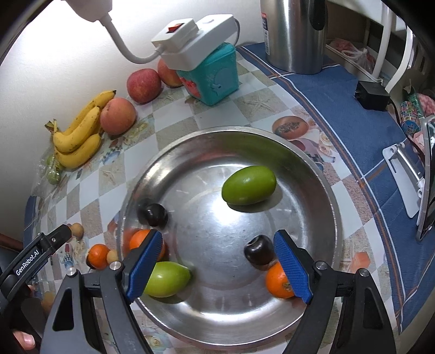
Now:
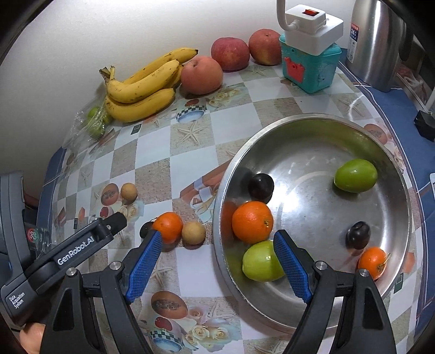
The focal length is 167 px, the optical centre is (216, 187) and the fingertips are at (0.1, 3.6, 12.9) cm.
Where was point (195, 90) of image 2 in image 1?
[112, 132]
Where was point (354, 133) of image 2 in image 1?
[247, 138]
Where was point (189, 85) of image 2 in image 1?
[106, 129]
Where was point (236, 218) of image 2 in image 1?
[131, 245]
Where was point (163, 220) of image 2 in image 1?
[92, 250]
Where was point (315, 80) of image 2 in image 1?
[210, 91]
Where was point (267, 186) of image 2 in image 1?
[157, 214]
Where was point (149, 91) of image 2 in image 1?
[80, 140]
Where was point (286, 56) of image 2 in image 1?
[180, 77]
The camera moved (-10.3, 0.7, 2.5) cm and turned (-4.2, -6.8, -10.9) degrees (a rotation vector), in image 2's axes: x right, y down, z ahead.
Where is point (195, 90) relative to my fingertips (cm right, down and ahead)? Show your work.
Match in image 1: (112, 132)
Lens distortion: too large to triangulate
Estimated depth ≈ 24.0 cm
Right of the camera ≈ -3.5 cm
Down from the camera ≈ -15.9 cm
From the fingertips = (right, down, depth) − fingertips = (-3.5, -15.9, 24.0) − (0.1, 3.6, 12.9) = (-3.6, -19.5, 11.1) cm
Between the fingers? no
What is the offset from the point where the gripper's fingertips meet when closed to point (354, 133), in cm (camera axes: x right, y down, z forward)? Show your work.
Match in image 1: (247, 138)
Lens distortion: too large to triangulate
Estimated depth ≈ 14.0 cm
Right of the camera ≈ 16.5 cm
Down from the camera ≈ -6.4 cm
From the fingertips = (right, down, depth) − fingertips = (16.5, -6.4, 14.0) − (0.1, 3.6, 12.9) = (16.4, -10.0, 1.1) cm
Between the fingers? no
